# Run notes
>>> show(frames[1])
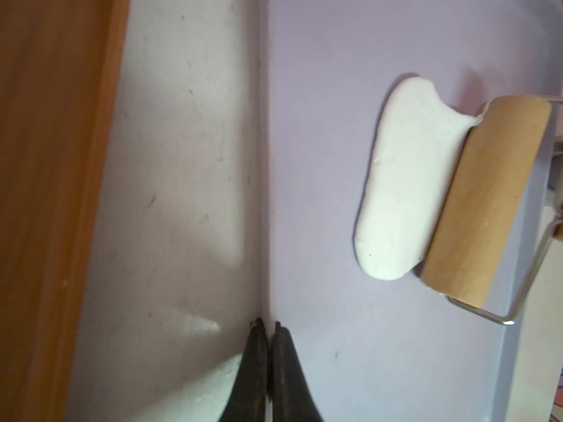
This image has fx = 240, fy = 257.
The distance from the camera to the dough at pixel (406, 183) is 12.9cm.
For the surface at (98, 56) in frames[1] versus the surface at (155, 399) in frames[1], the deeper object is the surface at (155, 399) in frames[1].
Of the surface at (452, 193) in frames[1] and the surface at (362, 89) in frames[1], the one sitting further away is the surface at (452, 193) in frames[1].
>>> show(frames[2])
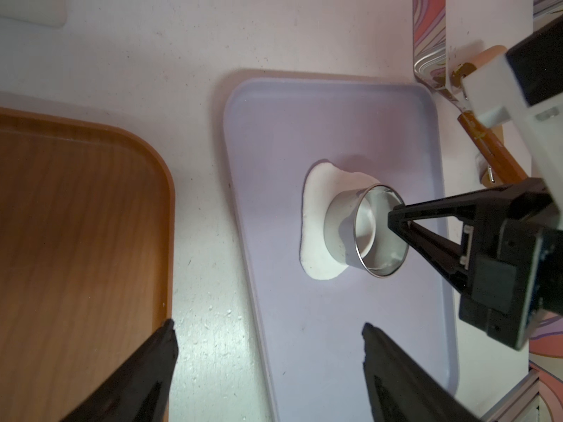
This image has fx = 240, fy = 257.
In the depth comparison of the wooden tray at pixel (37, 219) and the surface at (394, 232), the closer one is the wooden tray at pixel (37, 219).
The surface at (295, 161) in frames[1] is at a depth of 9.3cm.
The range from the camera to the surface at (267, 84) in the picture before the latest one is 8.1cm.
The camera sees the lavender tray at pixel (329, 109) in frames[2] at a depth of 22.0cm.
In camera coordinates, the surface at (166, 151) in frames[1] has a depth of 7.2cm.
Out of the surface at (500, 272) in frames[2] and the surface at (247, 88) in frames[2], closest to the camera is the surface at (500, 272) in frames[2].
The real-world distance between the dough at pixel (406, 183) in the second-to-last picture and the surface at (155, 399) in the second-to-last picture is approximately 14.2cm.
